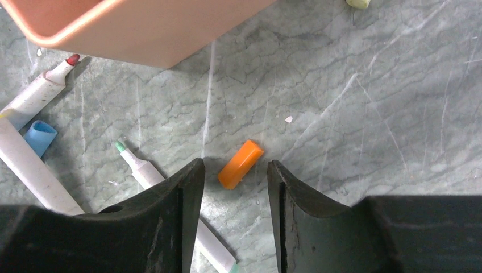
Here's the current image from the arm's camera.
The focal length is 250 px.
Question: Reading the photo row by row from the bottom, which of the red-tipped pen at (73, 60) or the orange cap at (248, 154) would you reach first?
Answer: the orange cap

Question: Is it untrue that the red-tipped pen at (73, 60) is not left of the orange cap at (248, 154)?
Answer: yes

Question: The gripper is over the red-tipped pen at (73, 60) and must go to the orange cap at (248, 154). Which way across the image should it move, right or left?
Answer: right

